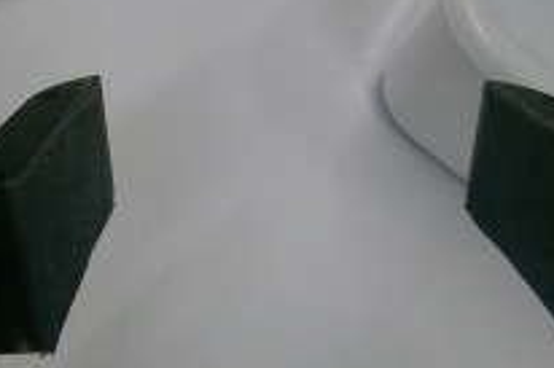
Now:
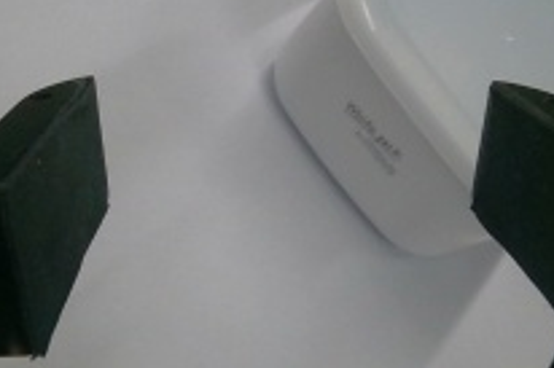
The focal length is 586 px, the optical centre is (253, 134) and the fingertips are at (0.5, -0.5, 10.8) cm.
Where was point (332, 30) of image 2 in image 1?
[442, 38]
